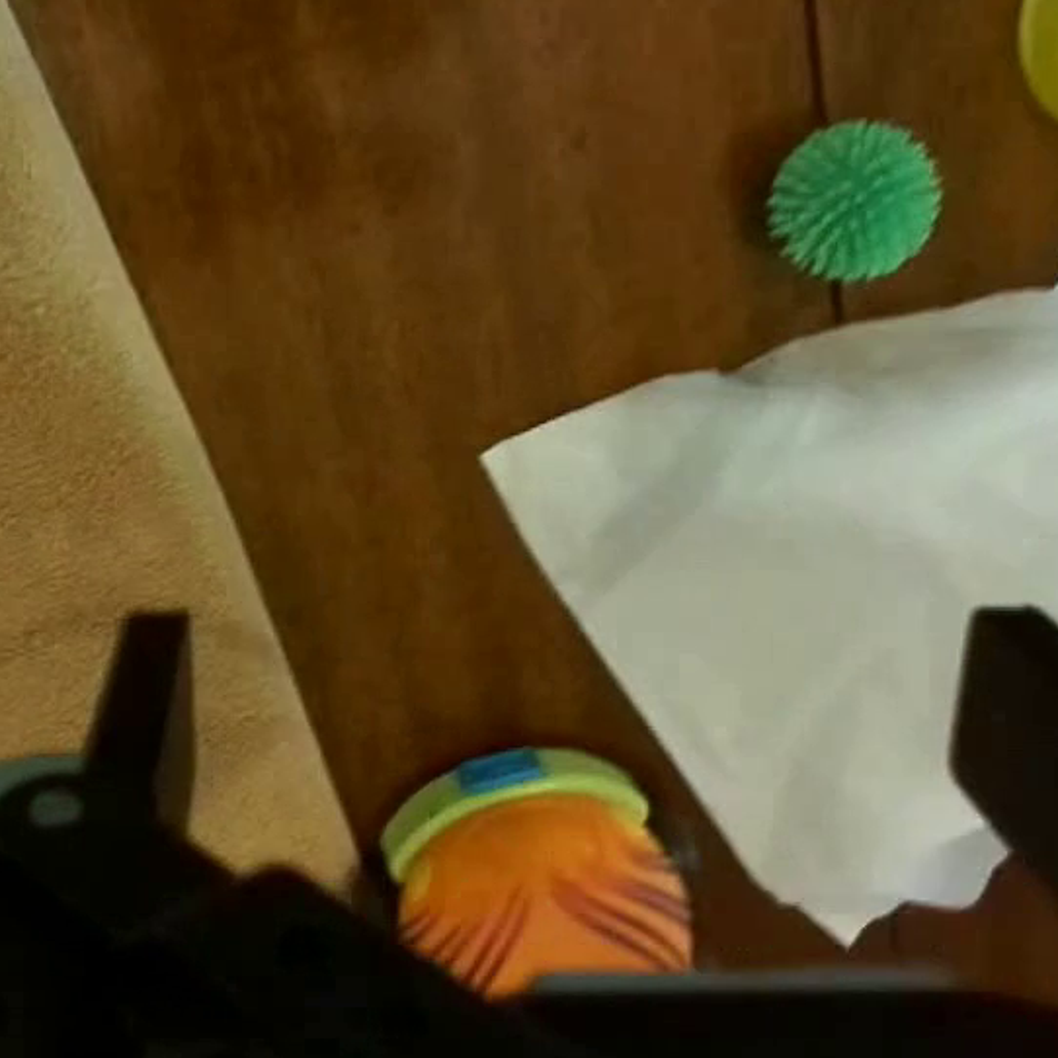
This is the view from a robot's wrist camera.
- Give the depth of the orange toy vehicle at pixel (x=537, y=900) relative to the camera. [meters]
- Its depth is about 0.363 m.
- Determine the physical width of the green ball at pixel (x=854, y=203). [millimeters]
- I'd put it at 41 mm.
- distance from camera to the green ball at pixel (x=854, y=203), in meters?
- 0.343 m, roughly.
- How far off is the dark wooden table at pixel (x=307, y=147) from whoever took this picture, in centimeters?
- Somewhere near 35.2 cm.
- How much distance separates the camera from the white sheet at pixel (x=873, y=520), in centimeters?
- I'd say 37.7 cm.
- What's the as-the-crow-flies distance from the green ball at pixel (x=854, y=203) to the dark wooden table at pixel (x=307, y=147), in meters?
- It comes to 0.132 m.
